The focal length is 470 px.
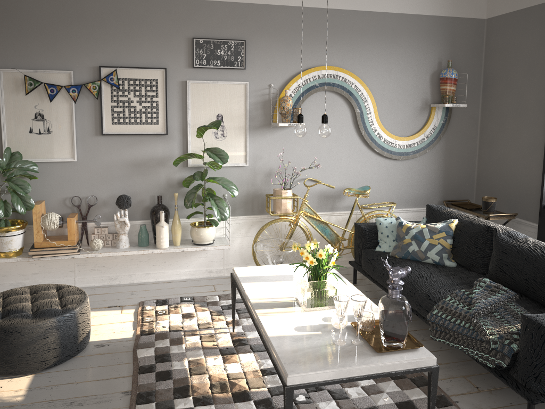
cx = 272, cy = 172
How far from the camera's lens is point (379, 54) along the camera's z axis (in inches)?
189

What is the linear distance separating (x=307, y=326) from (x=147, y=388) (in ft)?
3.43

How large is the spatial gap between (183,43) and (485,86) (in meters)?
3.21

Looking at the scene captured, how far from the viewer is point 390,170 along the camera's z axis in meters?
4.98

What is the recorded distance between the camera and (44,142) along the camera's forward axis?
4.11m

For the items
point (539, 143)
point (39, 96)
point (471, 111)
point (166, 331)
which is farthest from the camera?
point (471, 111)

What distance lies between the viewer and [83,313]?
312 cm

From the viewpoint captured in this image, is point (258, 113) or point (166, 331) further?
point (258, 113)

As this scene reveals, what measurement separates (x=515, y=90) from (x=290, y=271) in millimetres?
3041

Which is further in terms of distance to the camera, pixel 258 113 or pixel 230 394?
pixel 258 113

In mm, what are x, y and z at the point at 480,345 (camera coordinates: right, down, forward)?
(1148, 956, 2595)

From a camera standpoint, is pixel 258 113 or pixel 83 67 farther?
pixel 258 113

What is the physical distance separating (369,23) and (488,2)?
1384mm

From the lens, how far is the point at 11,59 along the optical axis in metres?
3.99

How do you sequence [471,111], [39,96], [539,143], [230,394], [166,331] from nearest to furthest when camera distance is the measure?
1. [230,394]
2. [166,331]
3. [39,96]
4. [539,143]
5. [471,111]

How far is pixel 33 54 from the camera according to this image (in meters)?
4.02

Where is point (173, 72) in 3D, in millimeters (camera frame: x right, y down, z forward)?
(-906, -918, 4320)

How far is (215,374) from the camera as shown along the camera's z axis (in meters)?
2.87

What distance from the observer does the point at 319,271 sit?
2.67 metres

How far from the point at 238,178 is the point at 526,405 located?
2903 mm

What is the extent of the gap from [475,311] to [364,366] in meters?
1.04

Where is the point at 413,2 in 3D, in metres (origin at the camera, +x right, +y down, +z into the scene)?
(1.44, -1.73, 4.81)

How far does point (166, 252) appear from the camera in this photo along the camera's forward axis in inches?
166
